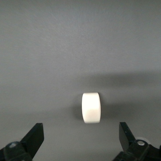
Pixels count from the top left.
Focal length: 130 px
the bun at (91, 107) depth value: 25 centimeters
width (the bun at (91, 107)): 4 centimeters
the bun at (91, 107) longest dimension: 6 centimeters
